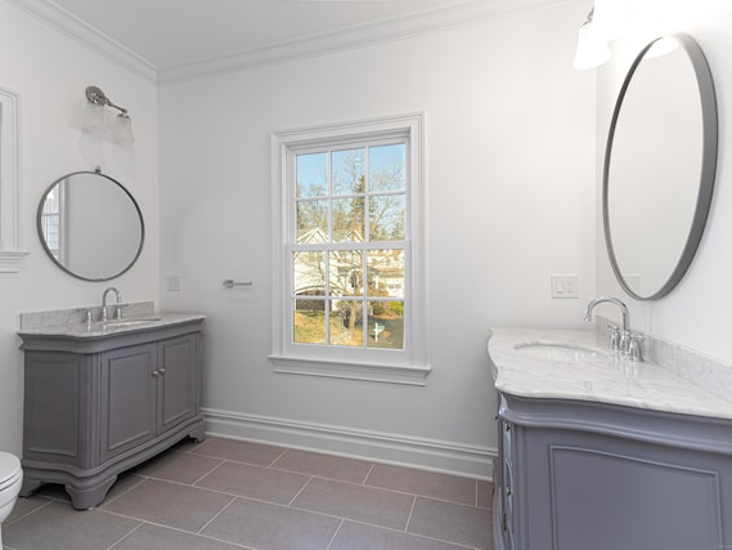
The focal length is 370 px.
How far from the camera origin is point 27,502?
1800mm

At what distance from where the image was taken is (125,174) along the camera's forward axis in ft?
8.40

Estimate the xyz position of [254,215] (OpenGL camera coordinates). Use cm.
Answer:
(-79, 42, -257)

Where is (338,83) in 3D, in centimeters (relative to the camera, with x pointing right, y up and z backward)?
(-18, 125, -240)

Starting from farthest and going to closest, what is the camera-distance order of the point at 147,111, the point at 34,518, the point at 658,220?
the point at 147,111 → the point at 34,518 → the point at 658,220

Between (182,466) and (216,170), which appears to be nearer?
(182,466)

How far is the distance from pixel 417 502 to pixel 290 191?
2.03 m

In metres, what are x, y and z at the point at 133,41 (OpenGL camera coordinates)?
(-1.55, 1.55, -2.40)

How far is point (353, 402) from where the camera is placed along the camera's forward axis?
2.38 meters

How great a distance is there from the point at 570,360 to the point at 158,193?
2.90m

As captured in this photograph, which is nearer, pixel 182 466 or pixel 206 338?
pixel 182 466

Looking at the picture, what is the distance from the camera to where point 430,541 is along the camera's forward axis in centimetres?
162

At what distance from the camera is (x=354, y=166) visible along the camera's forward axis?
8.01 ft

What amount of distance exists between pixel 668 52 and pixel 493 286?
4.03 feet

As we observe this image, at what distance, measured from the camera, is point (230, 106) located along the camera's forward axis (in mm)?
2624

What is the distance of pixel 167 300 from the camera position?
277 centimetres

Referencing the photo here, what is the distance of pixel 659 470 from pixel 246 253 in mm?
2367

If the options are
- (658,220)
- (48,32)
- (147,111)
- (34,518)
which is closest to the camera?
(658,220)

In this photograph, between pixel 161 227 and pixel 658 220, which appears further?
pixel 161 227

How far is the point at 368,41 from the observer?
233cm

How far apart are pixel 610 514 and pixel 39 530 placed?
89.1 inches

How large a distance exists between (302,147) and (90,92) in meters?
1.36

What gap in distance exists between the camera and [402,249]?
2341 millimetres
